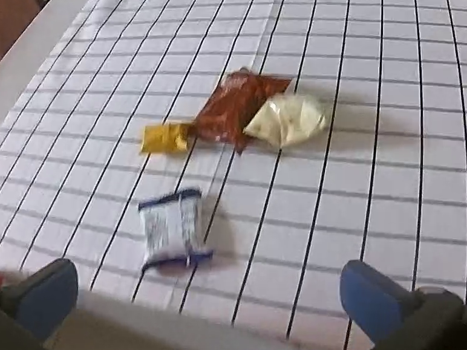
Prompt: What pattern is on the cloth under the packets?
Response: It has a grid of dark lines on a white background.

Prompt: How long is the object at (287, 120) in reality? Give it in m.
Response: In the real world, the longest dimension of the object at (287, 120) is about 0.076 metres.

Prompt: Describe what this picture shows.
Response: Several small packets in different colours lie on a checked cloth, with the tips of a gripper at the bottom corners.

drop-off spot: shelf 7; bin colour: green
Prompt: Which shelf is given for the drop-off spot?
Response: Shelf 7

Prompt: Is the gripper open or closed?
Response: Open, with its fingers apart.

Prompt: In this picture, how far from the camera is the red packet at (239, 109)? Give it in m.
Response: The photo places the red packet at (239, 109) at a depth of 0.440 metres.

